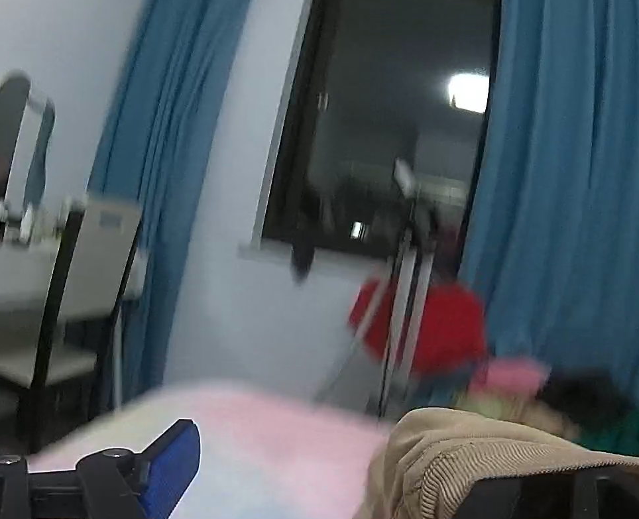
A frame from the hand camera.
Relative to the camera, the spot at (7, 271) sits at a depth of 112.5 centimeters.
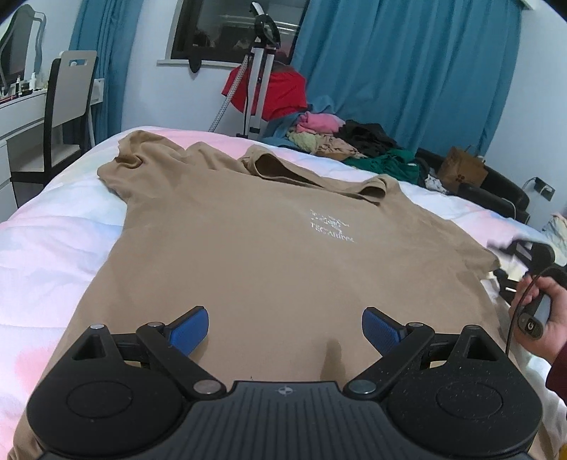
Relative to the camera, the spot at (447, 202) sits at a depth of 61.3 centimeters.
